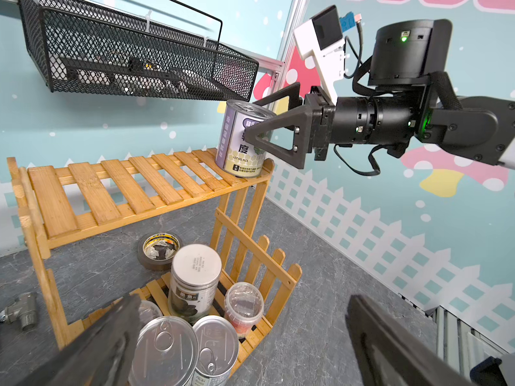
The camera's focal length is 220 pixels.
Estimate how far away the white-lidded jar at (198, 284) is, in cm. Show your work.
Actual size ≈ 7.5 cm
Edges: (171, 277), (216, 289)
Size in pixels = √((216 − 171)² + (289 − 277)²) = 47 px
Depth = focal length × actual size / size in pixels = 220 × 7.5 / 47 = 35.1 cm
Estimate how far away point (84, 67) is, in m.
0.299
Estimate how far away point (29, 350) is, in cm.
31.4
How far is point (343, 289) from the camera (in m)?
0.565
